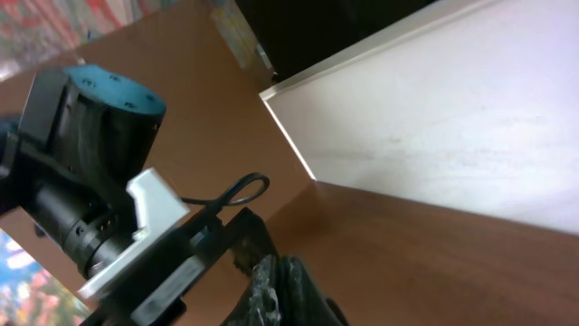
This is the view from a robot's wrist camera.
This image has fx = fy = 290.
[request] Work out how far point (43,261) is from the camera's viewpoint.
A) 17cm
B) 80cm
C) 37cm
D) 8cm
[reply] B
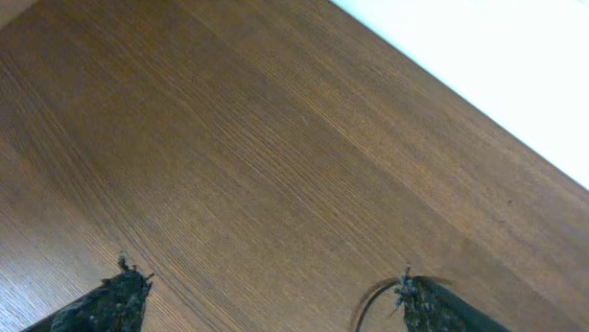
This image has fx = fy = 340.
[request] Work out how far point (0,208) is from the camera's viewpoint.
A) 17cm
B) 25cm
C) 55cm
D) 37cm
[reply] D
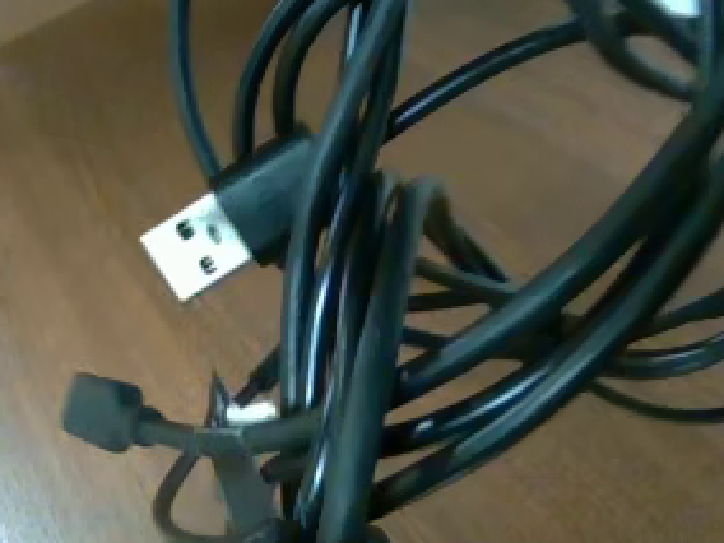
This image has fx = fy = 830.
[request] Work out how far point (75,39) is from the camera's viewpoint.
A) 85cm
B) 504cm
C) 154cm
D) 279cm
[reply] A
